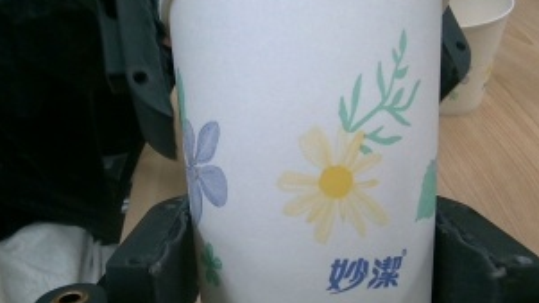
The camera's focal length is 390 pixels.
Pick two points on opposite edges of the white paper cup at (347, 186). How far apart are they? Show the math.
Actual span: about 4.9 cm
Opposite edges: (190, 186), (434, 186)
Span in the image = 434 - 190 = 244 px
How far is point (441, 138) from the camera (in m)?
0.31
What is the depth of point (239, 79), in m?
0.07
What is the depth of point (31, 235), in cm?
30.6
